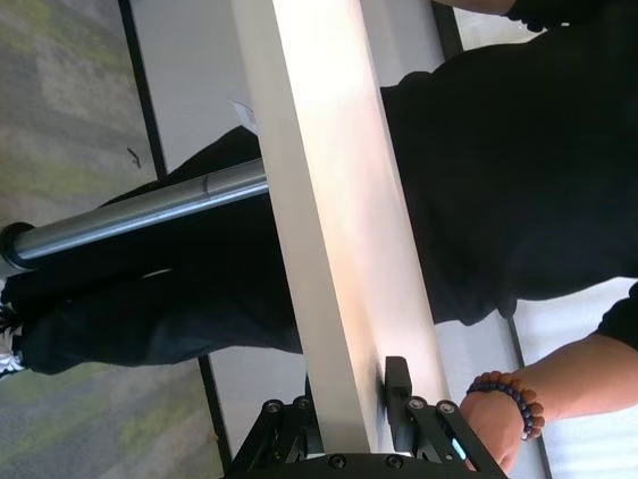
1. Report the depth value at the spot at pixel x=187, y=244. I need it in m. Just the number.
0.674
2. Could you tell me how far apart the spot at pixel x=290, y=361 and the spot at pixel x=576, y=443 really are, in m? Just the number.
0.845
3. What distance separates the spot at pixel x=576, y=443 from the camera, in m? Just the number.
1.178
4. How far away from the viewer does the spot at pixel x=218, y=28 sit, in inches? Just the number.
58.2
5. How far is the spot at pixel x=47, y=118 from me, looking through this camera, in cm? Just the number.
113.8
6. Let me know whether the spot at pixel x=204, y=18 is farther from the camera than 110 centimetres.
Yes
